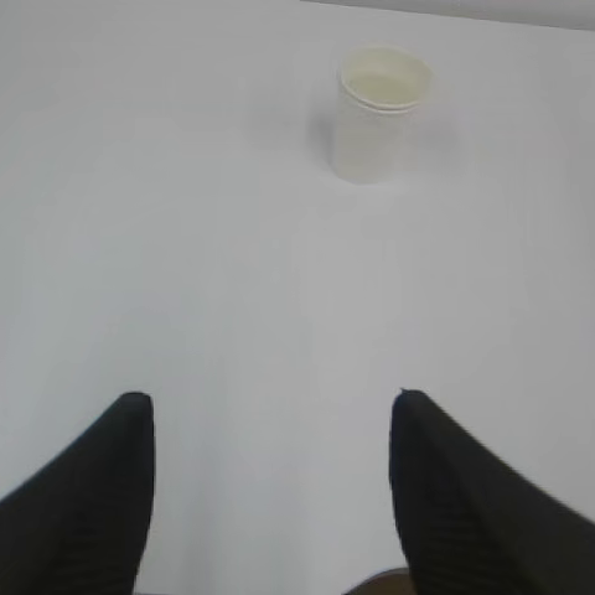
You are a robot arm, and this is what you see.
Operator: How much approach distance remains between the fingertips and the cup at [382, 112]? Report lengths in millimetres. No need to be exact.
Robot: Close to 342 millimeters.
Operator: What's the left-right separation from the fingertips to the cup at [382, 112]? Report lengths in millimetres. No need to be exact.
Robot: 80 millimeters right.
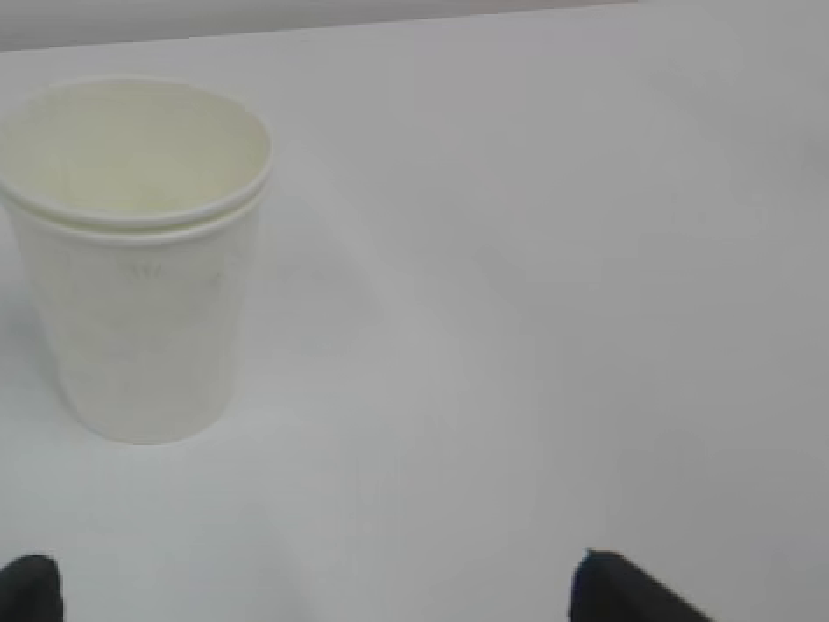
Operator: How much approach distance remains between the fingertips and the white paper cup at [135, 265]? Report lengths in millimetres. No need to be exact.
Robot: Close to 98 millimeters.
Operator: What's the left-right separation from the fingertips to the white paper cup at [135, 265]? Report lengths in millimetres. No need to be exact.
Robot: 42 millimeters left.
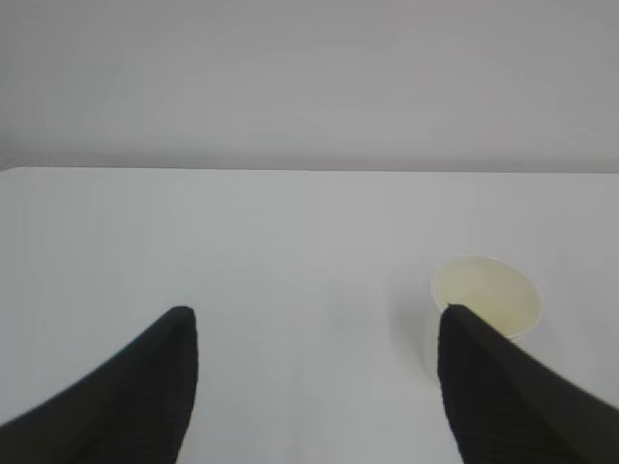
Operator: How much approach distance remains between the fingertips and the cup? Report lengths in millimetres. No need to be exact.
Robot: Close to 202 millimeters.
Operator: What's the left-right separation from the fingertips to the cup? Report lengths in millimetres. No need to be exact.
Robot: 123 millimeters right.
